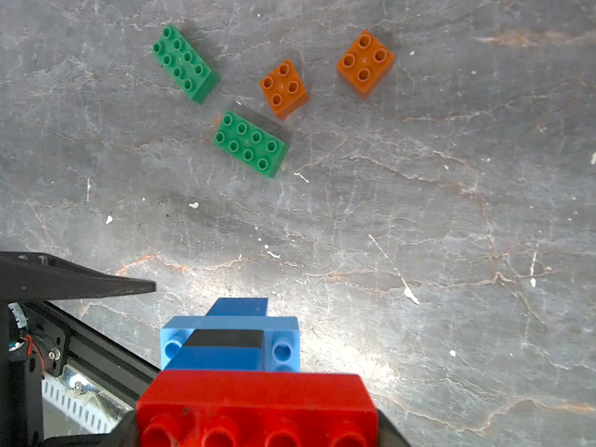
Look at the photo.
length (the green brick near x=174, y=52)	6.8 cm
the green brick near x=174, y=52 span across	3.1 cm
sensor-to-green brick near x=174, y=52 distance	29.9 cm
